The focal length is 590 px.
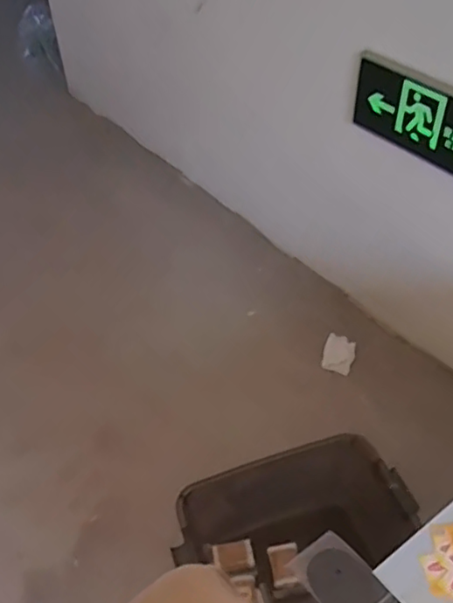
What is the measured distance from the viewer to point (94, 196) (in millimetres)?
1733

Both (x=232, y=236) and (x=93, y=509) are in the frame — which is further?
(x=232, y=236)

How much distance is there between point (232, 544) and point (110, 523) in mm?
267

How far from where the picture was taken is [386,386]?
1.38 metres

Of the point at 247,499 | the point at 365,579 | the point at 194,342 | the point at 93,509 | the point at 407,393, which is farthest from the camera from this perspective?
the point at 194,342

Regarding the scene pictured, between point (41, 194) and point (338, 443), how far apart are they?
3.494 ft

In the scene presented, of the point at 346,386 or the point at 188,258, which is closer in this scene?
the point at 346,386

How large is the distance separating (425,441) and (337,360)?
0.30 m

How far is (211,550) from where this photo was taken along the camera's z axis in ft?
3.57

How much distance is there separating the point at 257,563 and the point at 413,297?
0.84m

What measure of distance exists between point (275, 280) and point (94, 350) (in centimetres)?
55.7

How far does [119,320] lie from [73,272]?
189 mm

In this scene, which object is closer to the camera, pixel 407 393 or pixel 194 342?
pixel 407 393

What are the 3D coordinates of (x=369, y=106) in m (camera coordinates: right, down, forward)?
(0.308, -0.419, 1.298)

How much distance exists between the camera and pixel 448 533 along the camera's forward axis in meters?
0.64

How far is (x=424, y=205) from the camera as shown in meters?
1.53

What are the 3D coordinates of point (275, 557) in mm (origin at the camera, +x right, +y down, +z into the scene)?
(90, 468, 1057)

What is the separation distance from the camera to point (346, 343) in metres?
1.49

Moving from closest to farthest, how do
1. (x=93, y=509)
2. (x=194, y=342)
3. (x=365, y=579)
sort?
(x=365, y=579), (x=93, y=509), (x=194, y=342)

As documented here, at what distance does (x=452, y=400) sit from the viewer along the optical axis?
131.5 cm

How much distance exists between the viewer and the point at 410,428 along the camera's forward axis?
1.29 meters

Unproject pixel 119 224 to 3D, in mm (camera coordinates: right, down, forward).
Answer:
(-308, -221, 1725)

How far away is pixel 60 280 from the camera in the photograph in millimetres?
1606
